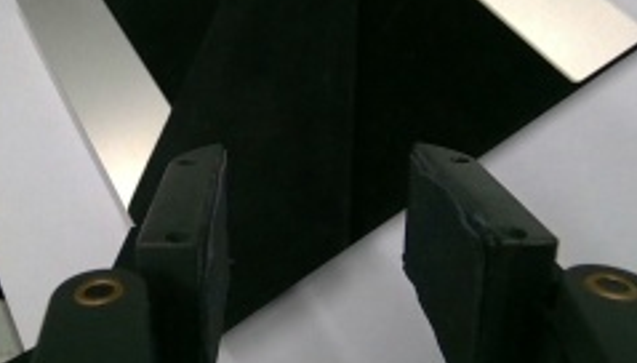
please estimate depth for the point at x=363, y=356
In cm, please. 16
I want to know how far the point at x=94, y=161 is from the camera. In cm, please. 19
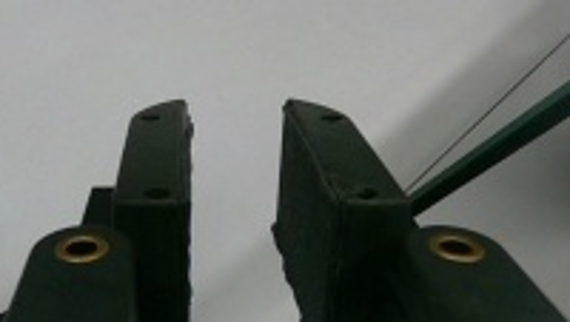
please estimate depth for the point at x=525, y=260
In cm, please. 21
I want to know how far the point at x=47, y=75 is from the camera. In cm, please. 22
